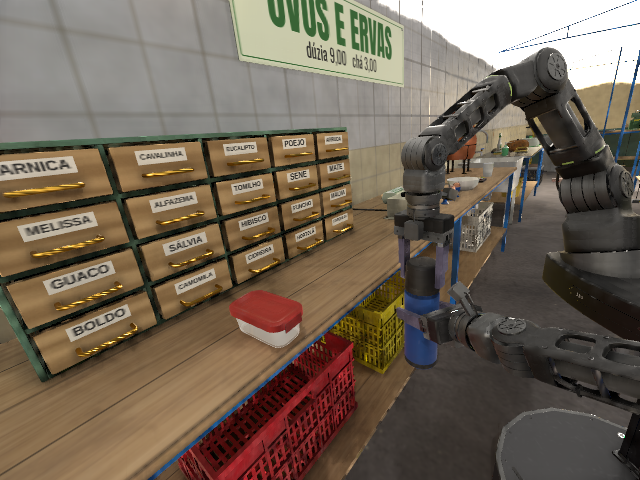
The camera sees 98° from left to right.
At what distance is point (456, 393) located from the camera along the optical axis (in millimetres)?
1415

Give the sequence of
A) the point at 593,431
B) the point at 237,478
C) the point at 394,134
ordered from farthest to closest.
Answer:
1. the point at 394,134
2. the point at 593,431
3. the point at 237,478

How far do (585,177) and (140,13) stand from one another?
131.1 cm

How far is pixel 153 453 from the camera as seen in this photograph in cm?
40.2

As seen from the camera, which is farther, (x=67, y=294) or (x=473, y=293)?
(x=473, y=293)

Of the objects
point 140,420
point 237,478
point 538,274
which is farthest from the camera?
point 538,274

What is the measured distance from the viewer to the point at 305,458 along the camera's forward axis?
0.90 m

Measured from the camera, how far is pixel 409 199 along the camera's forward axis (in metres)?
0.56

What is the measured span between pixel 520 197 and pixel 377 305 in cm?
345.8

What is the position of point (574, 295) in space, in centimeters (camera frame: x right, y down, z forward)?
(58.1, 12.7, 64.1)

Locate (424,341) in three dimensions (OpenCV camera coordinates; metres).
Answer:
(0.238, 0.231, 0.640)

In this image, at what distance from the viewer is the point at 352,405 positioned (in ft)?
3.57

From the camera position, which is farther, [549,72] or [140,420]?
[549,72]

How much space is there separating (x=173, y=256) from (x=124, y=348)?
229mm

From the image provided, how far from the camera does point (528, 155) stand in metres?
3.48

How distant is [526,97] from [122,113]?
1091 millimetres

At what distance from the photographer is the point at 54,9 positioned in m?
0.73

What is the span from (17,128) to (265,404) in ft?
3.88

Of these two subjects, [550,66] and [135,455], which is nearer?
[135,455]

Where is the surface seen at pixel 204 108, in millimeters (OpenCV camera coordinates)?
(-432, -492, 1049)

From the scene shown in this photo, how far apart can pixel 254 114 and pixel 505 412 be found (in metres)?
1.76

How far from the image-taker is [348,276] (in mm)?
865

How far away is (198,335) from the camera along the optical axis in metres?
0.66
